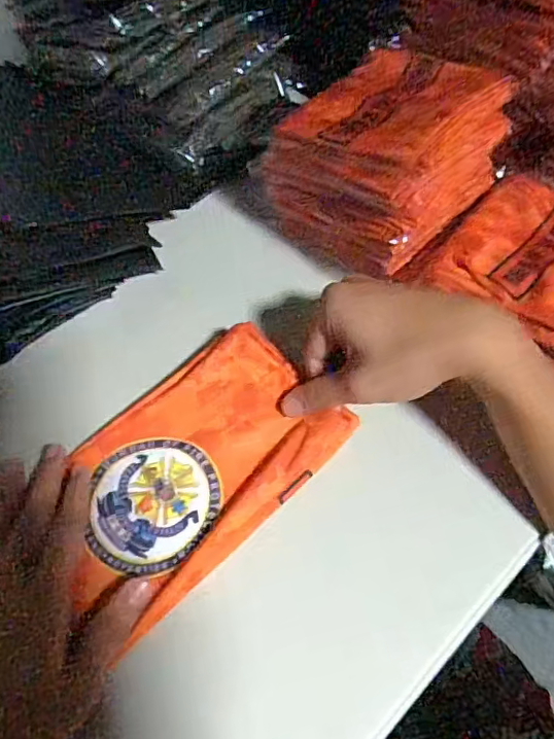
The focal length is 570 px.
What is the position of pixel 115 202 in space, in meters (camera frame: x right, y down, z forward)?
(-0.134, -0.139, 0.476)

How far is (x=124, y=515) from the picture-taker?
1.175 feet

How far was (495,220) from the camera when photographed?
0.42 meters

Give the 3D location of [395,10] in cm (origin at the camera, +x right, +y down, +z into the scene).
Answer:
(8.9, -27.0, 43.0)

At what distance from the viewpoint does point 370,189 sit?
0.37m

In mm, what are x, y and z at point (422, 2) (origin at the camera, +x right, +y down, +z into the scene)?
(106, -266, 414)

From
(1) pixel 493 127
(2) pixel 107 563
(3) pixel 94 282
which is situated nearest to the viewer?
(2) pixel 107 563

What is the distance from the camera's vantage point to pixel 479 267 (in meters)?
0.39

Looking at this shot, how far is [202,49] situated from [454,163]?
24.4 cm

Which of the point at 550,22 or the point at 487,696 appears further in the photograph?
the point at 487,696

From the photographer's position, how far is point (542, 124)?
15.80 inches

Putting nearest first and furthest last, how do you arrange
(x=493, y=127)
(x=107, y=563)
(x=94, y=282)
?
(x=107, y=563)
(x=493, y=127)
(x=94, y=282)

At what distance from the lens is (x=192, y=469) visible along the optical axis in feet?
1.21

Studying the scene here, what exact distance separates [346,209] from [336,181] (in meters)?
0.02

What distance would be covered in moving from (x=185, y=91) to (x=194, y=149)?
5.0 cm

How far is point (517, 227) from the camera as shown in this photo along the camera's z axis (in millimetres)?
411

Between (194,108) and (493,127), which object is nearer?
(493,127)

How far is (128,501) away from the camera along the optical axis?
0.36 m

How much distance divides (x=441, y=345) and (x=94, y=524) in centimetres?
23.5

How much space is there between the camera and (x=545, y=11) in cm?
36.6

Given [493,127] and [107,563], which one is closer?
[107,563]

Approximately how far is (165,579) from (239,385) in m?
0.13

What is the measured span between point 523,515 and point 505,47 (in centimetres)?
31.4
